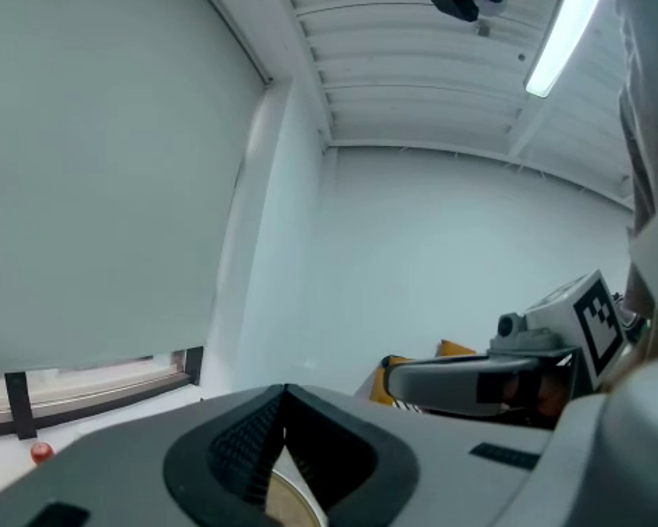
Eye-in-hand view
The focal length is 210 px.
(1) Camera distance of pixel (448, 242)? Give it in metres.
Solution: 1.88
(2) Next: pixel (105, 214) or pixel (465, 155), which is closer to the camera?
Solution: pixel (105, 214)
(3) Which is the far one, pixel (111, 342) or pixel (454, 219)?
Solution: pixel (454, 219)
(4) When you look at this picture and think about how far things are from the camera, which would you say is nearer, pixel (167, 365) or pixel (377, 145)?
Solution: pixel (167, 365)
